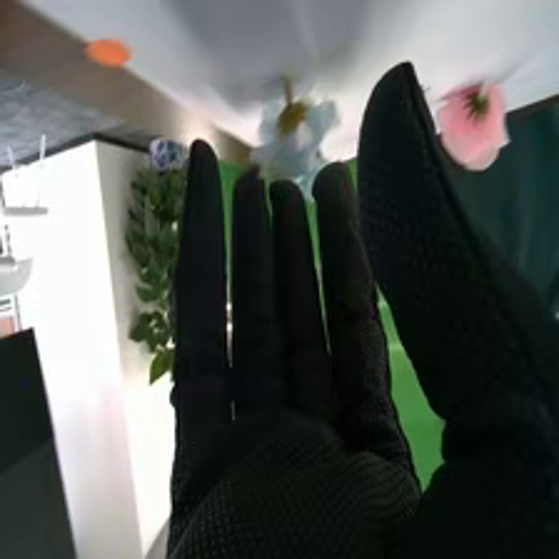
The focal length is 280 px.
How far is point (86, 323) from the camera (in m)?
2.263
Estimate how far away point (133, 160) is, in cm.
258.6
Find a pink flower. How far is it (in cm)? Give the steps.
Position in the image: (472, 126)
Edge pixels: (444, 130), (506, 124)
Apparent size = √((506 − 444)² + (130 − 124)²) = 62 px
True size ≈ 4.5 cm
Distance from the camera = focal length × true size / apparent size = 280 × 4.5 / 62 = 20.3 cm
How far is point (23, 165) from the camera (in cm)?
223.3
